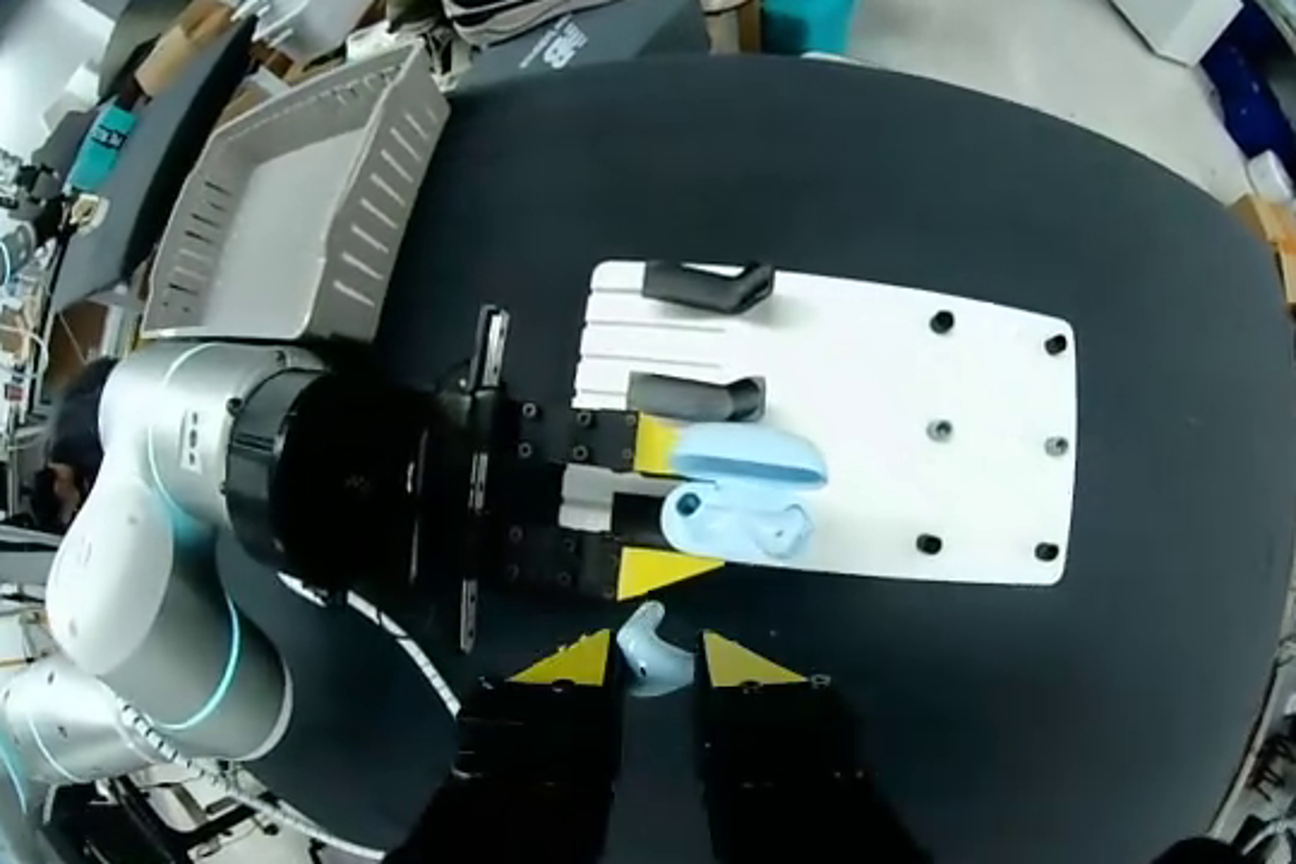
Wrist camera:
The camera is 273 mm above the table.
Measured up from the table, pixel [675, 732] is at 0 mm.
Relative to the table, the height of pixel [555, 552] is 108 mm.
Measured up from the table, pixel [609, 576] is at 109 mm.
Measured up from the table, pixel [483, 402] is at 116 mm.
